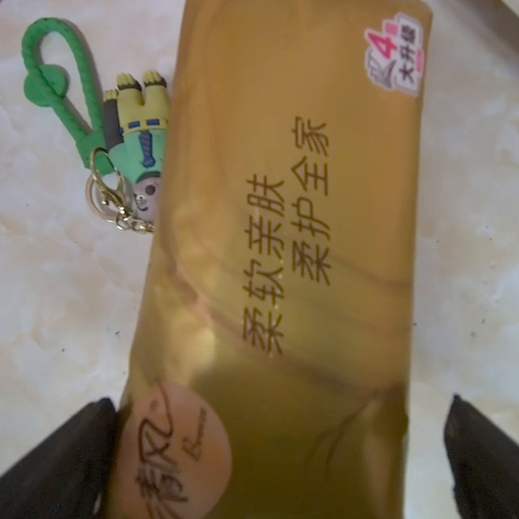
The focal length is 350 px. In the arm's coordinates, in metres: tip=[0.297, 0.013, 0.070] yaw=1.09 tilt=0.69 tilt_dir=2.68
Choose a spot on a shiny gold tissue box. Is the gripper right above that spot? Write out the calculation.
Shiny gold tissue box: at (284, 219)
Going straight down, the gripper lands at: (276, 375)
Gap right in the picture ≈ 0.003 m
Gap up in the picture ≈ 0.049 m
Picture right, in the arm's axes = (cos(yaw), sin(yaw)) = (cos(1.09), sin(1.09)) = (0.462, 0.887)
Picture up, in the arm's axes = (-sin(yaw), cos(yaw)) = (-0.887, 0.462)
Move = gap right × picture right + gap up × picture up = 0.003 × (0.462, 0.887) + 0.049 × (-0.887, 0.462) = (-0.042, 0.025) m
New position = tip + move = (0.297, 0.013) + (-0.042, 0.025) = (0.255, 0.038) m
Distance to move = √((-0.042)² + 0.025²) = 0.049 m
Lined up (within 0.02 m)? 0.049 ≥ 0.02, so no
